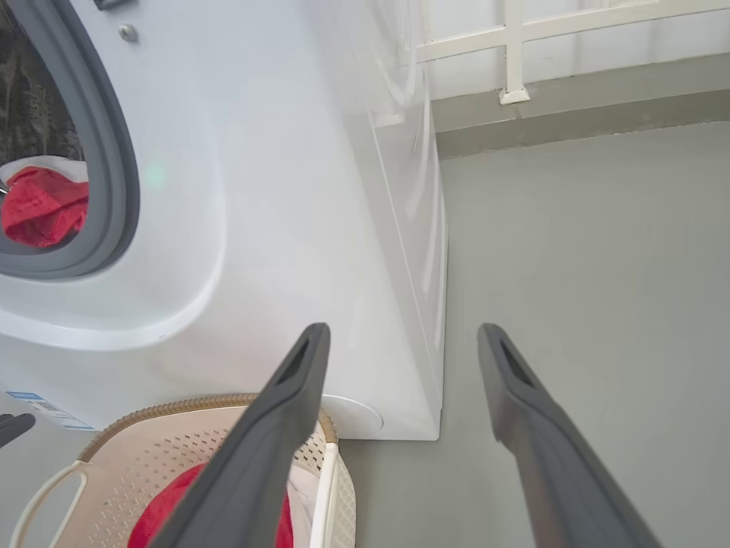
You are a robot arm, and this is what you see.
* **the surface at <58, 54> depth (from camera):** 214 mm
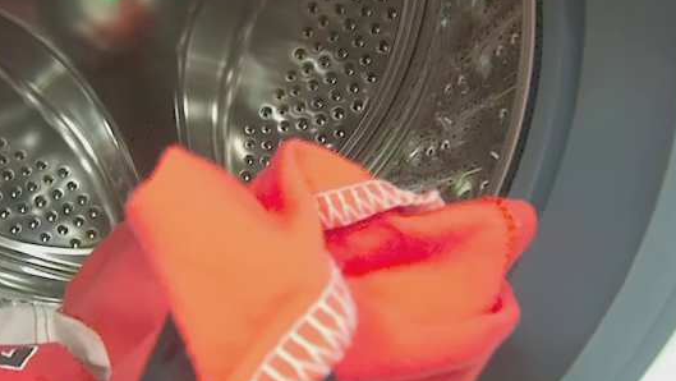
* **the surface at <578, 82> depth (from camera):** 192 mm
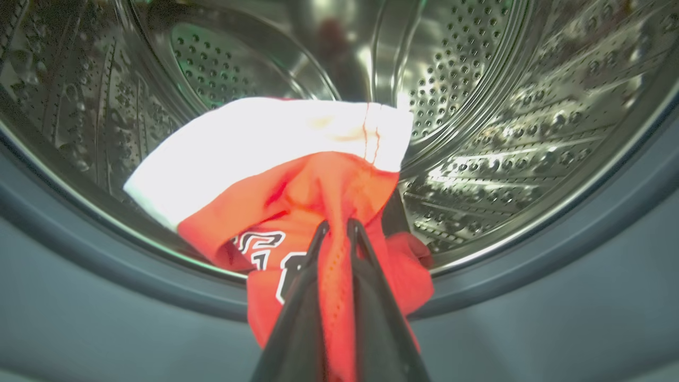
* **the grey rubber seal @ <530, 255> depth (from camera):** 131 mm
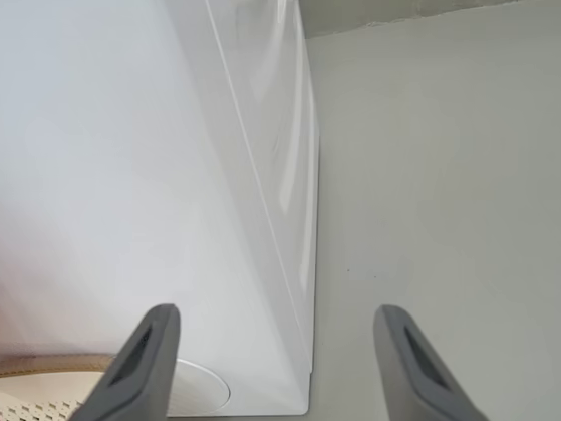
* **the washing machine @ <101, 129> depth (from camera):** 220 mm
